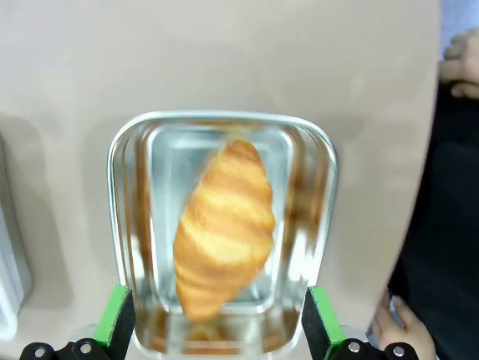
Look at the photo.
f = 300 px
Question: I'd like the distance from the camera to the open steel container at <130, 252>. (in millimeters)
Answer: 192 mm

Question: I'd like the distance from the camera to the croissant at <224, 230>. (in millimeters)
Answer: 182 mm

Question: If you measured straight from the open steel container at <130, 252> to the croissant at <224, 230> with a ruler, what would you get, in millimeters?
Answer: 64 mm

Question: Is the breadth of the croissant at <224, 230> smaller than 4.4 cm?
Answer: No

